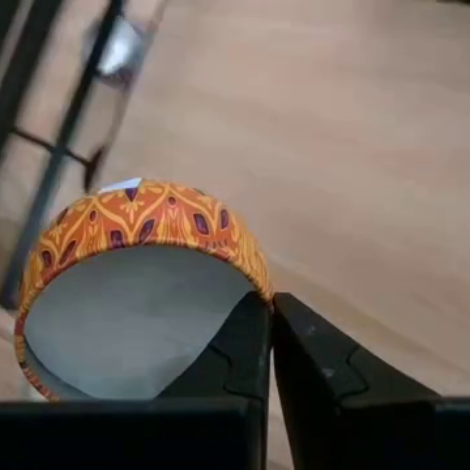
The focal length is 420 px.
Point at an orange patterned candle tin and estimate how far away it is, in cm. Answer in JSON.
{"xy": [146, 265], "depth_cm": 10.4}
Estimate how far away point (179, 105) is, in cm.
21.3
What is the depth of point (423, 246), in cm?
17.0
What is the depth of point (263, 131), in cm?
19.8
